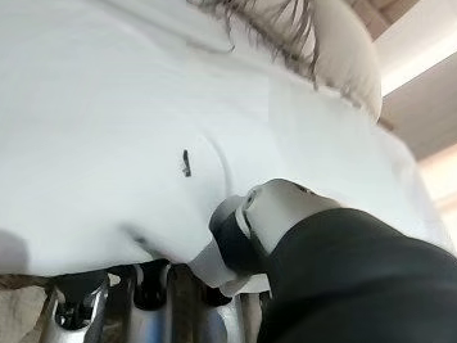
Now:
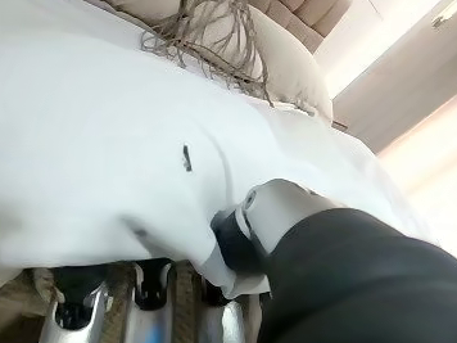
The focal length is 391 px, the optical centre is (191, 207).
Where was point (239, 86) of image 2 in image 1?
[285, 62]
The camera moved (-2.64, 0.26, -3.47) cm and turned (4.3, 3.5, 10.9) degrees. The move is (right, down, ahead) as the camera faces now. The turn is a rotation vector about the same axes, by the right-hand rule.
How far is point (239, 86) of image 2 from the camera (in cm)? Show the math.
Match in image 1: (285, 62)
Lens distortion: small
Without the rotation = (285, 62) rotated by (-4.3, -3.5, -10.9) degrees = (233, 83)
Shift in x = 233 - 239 = -6 px, too small to triangulate
Depth by eye ≈ 124.5 cm
